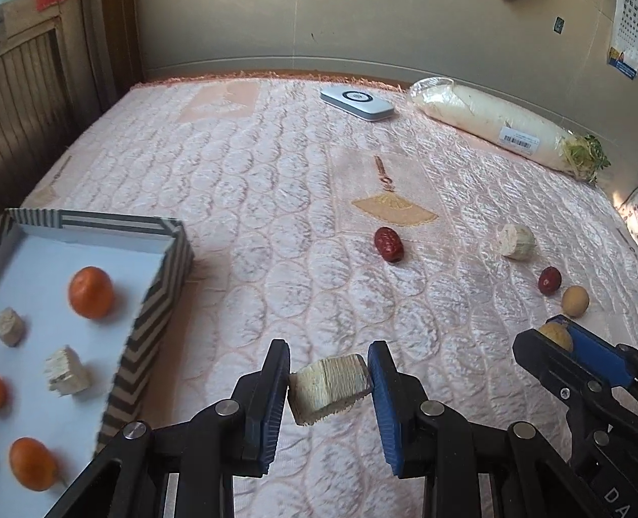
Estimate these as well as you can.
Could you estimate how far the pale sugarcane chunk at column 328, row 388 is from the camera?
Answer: 3.7 inches
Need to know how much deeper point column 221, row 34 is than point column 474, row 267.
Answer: 12.5 inches
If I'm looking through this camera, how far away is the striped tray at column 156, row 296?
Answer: 6.1 inches
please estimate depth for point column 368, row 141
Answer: 13.2 inches
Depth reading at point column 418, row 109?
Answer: 16.4 inches
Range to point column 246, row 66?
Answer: 24.0 inches
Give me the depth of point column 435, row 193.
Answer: 11.2 inches
